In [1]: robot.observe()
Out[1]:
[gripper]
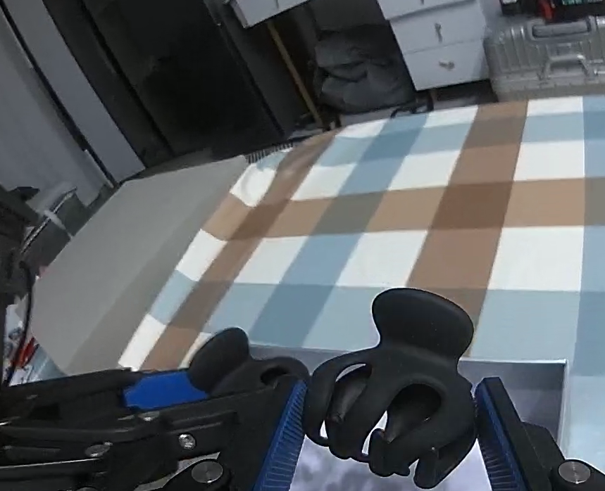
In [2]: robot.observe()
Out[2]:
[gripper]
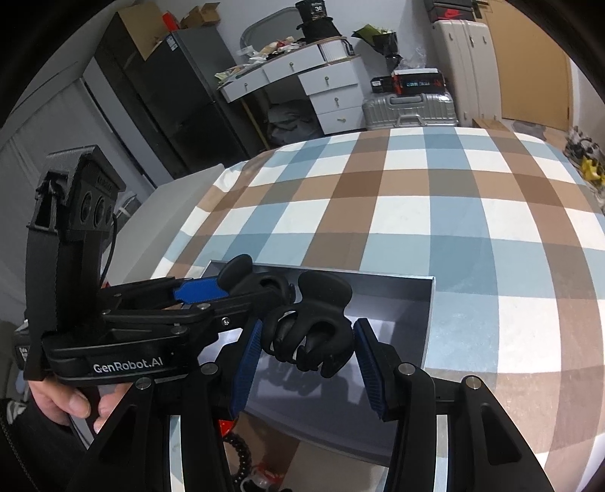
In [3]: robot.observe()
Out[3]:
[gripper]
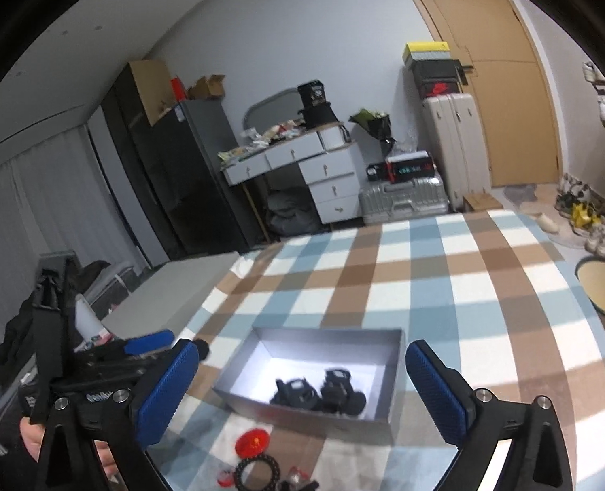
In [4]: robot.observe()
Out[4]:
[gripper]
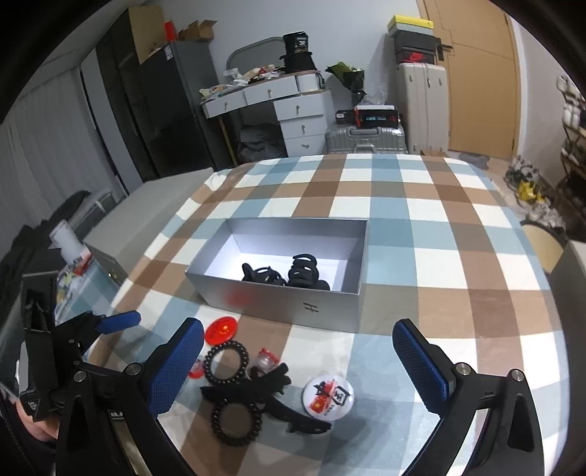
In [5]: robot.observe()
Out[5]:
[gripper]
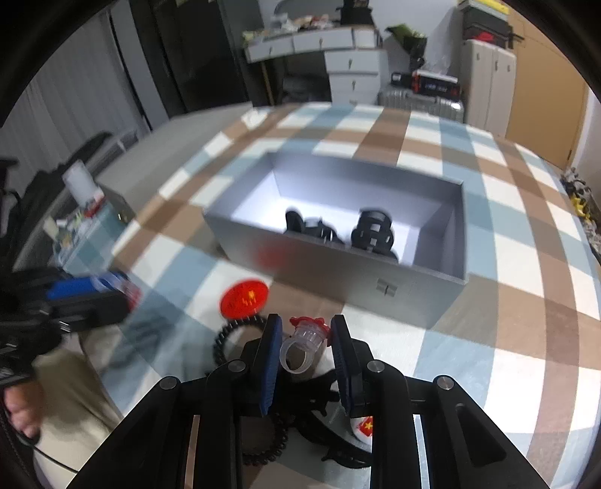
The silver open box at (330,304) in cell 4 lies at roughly 17.7 cm from the camera.
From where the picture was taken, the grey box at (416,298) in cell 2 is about 12.8 cm away.
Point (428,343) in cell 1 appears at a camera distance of 11.4 cm.
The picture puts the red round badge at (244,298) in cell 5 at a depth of 17.2 cm.
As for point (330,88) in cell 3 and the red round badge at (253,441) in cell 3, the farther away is point (330,88) in cell 3.
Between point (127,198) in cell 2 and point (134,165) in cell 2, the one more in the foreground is point (127,198) in cell 2.
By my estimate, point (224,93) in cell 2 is 127.0 cm from the camera.
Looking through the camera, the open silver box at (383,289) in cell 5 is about 13.0 cm away.
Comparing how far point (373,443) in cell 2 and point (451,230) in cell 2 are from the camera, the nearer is point (373,443) in cell 2.
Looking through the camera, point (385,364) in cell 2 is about 7.8 cm away.
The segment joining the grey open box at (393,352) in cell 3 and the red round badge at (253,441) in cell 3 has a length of 17.3 cm.
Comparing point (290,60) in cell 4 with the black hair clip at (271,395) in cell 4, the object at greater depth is point (290,60) in cell 4.
